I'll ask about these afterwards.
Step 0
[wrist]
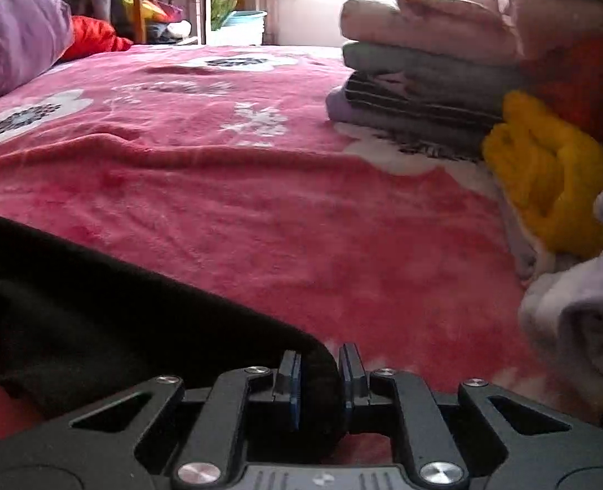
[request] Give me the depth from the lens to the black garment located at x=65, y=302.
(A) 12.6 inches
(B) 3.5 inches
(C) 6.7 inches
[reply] (C) 6.7 inches
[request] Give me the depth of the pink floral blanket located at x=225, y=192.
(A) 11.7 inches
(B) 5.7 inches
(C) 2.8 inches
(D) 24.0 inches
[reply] (A) 11.7 inches
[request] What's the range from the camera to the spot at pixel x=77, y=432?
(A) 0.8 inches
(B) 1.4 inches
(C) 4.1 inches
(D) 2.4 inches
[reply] (D) 2.4 inches
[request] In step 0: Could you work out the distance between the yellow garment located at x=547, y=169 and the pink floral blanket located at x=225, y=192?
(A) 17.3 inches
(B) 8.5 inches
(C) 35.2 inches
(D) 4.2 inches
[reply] (B) 8.5 inches
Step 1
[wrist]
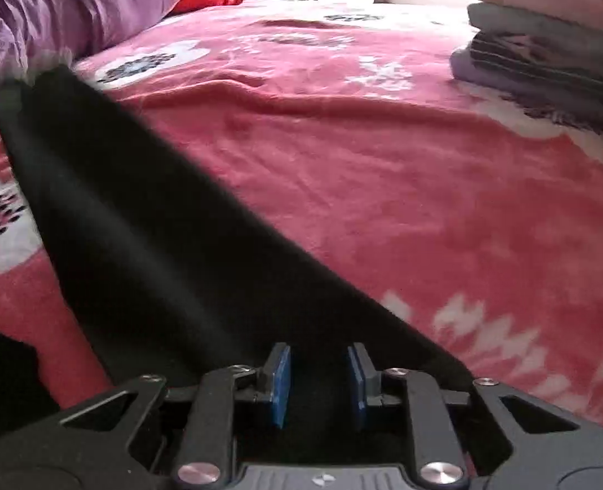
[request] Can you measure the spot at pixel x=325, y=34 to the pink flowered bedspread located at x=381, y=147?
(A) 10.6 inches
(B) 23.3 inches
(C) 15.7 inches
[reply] (C) 15.7 inches
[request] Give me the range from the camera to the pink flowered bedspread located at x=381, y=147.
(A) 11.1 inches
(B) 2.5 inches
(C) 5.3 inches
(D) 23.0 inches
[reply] (A) 11.1 inches
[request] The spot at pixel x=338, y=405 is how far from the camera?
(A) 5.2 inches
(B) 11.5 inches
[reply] (A) 5.2 inches
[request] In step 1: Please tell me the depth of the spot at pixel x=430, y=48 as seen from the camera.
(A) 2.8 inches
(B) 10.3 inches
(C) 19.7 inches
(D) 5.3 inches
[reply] (C) 19.7 inches
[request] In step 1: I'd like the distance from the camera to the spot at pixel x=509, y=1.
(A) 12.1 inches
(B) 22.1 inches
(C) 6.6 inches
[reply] (A) 12.1 inches
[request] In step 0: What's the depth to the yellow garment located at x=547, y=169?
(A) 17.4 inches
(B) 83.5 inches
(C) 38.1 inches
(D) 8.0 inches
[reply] (D) 8.0 inches
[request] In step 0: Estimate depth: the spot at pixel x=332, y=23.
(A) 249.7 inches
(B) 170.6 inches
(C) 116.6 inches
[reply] (C) 116.6 inches
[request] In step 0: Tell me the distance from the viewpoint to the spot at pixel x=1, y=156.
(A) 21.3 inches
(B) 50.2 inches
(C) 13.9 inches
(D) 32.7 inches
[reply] (C) 13.9 inches
